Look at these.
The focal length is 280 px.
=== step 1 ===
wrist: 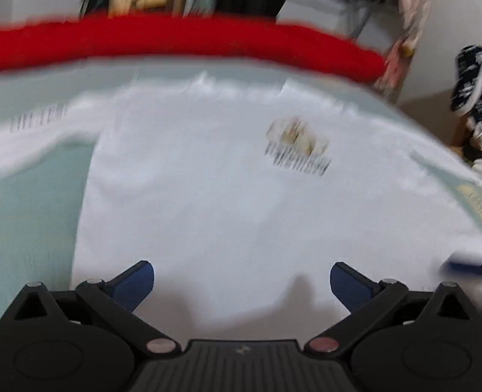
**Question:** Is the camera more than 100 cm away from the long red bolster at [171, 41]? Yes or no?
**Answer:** no

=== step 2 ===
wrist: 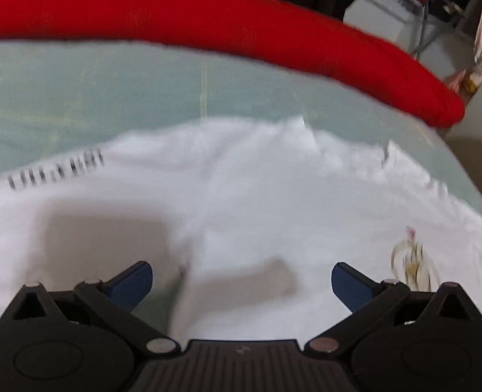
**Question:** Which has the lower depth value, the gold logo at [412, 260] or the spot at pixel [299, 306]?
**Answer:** the spot at pixel [299, 306]

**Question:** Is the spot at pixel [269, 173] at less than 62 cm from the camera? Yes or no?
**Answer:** yes

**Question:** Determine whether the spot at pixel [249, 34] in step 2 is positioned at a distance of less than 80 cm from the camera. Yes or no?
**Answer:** yes

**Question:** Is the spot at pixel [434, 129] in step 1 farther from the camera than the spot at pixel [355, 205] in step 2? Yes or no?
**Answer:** yes

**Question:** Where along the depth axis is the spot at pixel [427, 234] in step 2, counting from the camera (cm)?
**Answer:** 27.8 cm

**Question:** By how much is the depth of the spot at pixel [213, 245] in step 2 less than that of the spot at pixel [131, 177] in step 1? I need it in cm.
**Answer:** 5.4 cm

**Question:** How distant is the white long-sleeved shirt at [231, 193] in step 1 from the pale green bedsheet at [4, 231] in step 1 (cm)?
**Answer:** 20.6 cm

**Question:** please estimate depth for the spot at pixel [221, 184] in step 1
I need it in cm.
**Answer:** 26.1 cm

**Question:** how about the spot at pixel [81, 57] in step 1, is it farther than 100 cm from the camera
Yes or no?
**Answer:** no

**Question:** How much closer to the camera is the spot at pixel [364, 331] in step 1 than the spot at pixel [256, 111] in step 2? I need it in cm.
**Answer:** 28.8 cm

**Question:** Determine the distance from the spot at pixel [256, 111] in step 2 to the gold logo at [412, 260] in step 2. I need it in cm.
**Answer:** 25.8 cm

